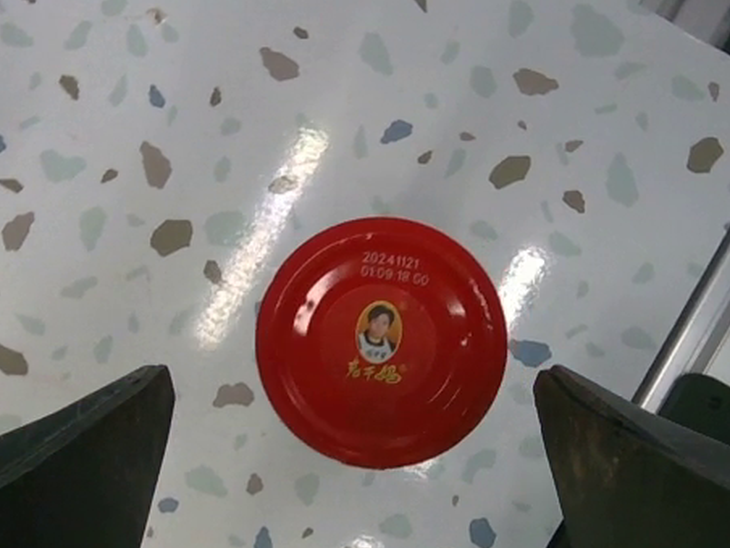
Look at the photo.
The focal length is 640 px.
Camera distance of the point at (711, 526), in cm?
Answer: Roughly 7.5 centimeters from the viewpoint.
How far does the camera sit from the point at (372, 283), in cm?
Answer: The depth is 16.3 centimeters.
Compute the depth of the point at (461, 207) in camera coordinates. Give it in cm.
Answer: Looks like 30.0 centimeters.
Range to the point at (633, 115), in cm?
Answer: I'd say 30.1 centimeters.
